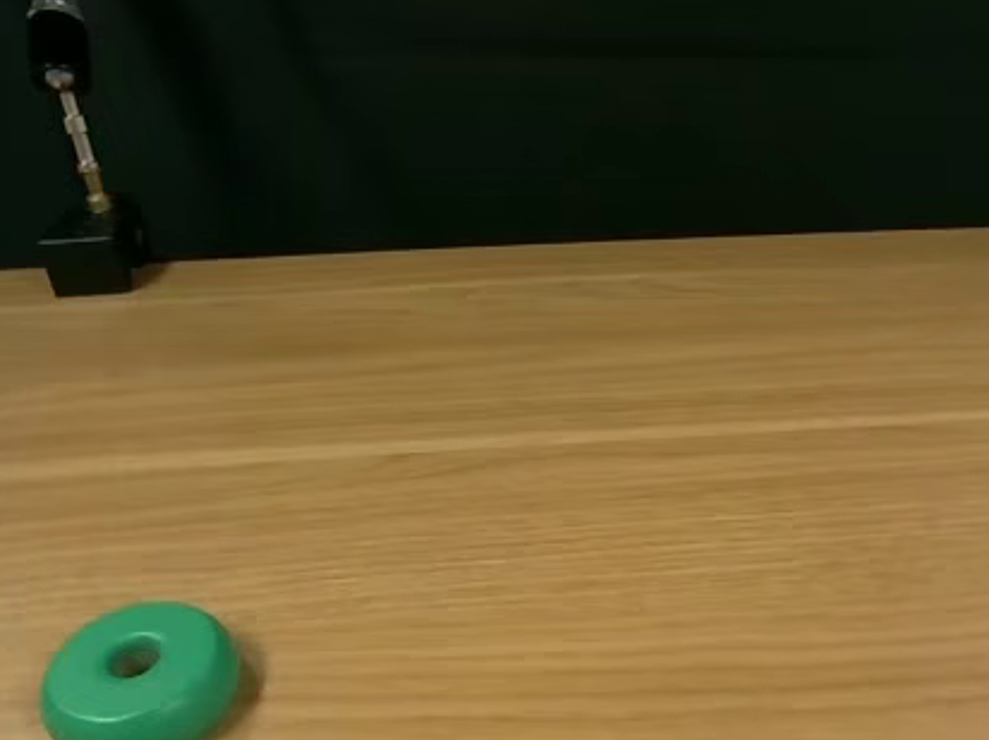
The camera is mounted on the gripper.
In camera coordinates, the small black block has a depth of 21 inches.
